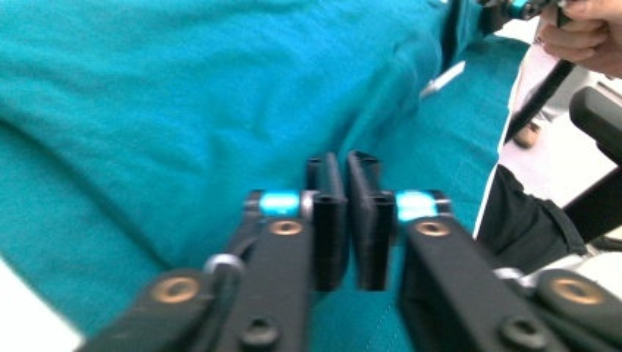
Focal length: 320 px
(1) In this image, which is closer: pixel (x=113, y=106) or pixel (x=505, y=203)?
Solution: pixel (x=113, y=106)
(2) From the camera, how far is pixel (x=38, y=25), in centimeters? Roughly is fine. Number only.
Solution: 13
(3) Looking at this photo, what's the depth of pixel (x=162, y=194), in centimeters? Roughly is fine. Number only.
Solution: 11
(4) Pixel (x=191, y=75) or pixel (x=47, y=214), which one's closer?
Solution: pixel (x=47, y=214)
